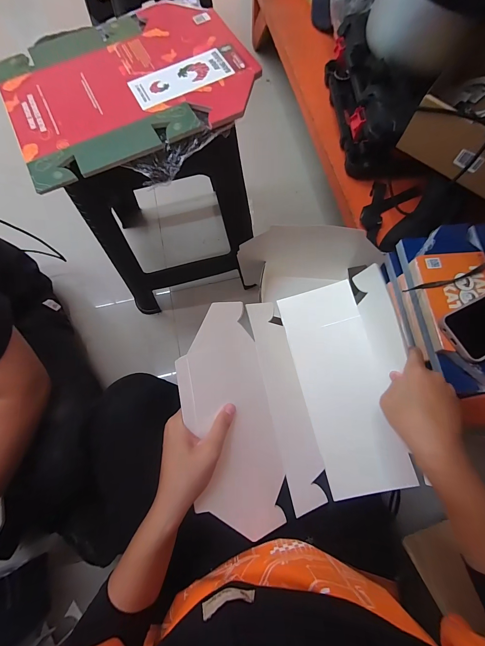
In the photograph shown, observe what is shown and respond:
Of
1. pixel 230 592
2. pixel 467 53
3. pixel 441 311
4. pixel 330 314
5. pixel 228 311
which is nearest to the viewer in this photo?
pixel 230 592

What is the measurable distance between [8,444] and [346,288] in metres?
0.543

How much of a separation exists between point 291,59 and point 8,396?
108.0 centimetres

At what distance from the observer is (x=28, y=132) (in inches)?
15.01

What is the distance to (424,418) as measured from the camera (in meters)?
0.286

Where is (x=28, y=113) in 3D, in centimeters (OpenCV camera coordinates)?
(-29.5, -28.9, 39.7)

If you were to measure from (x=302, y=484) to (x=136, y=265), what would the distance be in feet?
1.711

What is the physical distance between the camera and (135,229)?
89.8cm

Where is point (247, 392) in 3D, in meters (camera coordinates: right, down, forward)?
(0.007, 0.088, 0.362)

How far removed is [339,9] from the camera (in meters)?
0.718

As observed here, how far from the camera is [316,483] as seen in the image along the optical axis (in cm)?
38.1

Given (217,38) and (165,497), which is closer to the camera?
(165,497)

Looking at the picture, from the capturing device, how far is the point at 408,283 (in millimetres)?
516

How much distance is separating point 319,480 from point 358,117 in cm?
71.1

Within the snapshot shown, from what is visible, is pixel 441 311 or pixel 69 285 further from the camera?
pixel 69 285

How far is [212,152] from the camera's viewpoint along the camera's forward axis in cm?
48.1

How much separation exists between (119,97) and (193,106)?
0.109 m

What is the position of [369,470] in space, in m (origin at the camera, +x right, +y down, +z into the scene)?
(0.167, 0.194, 0.377)

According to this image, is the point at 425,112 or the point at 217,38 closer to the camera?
the point at 217,38

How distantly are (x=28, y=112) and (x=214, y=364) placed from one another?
434 millimetres

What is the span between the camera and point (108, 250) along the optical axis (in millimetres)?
591

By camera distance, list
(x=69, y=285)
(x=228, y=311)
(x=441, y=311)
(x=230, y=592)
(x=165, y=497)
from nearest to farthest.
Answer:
(x=230, y=592) → (x=165, y=497) → (x=228, y=311) → (x=441, y=311) → (x=69, y=285)

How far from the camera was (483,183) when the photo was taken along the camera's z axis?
1.848 feet
